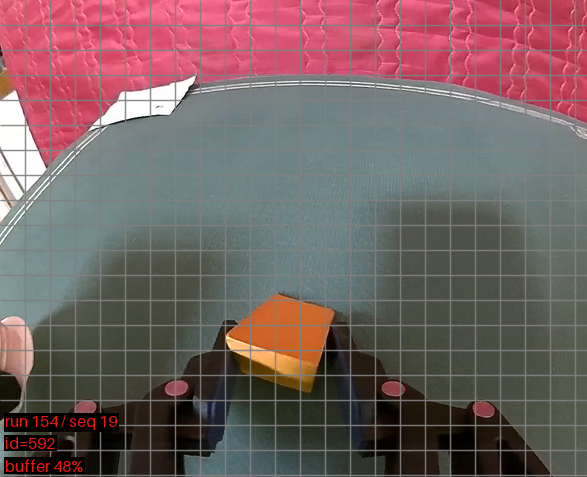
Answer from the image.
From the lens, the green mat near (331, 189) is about 7.9 inches away.
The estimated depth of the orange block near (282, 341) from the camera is 4.0 inches.
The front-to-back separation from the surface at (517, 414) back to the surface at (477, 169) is 4.5 inches.
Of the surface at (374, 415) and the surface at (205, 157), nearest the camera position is the surface at (374, 415).
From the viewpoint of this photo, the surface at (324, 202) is 7.5 inches away.
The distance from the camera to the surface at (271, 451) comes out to 3.9 inches.
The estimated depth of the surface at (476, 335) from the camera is 4.8 inches.
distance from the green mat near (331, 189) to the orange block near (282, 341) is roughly 4.8 inches
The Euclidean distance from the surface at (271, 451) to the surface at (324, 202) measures 5.6 inches.
